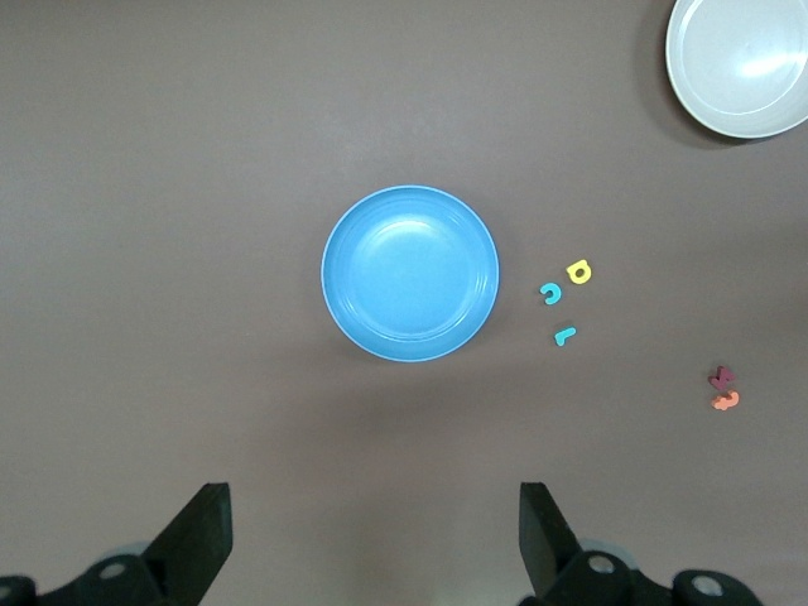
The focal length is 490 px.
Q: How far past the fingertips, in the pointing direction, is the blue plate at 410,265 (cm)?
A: 40.7 cm
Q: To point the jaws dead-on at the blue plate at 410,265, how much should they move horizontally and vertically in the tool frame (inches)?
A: Right: 0.5 in / up: 3.0 in
